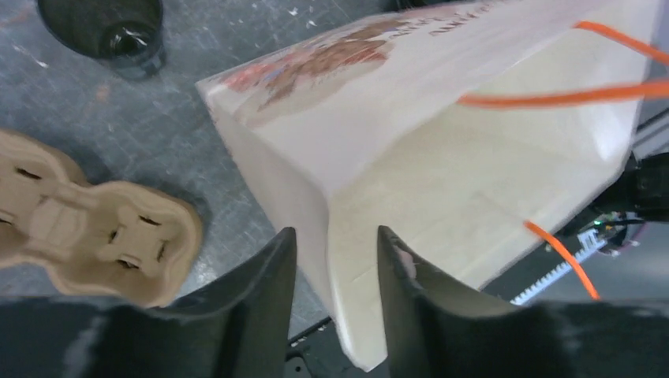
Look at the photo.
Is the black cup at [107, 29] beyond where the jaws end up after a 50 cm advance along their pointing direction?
No.

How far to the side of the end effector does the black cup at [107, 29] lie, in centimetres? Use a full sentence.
The arm's lateral step to align the jaws with the black cup at [107, 29] is 23.3 cm left.

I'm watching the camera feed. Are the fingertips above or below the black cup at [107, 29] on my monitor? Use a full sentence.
In the photo, the fingertips are below the black cup at [107, 29].

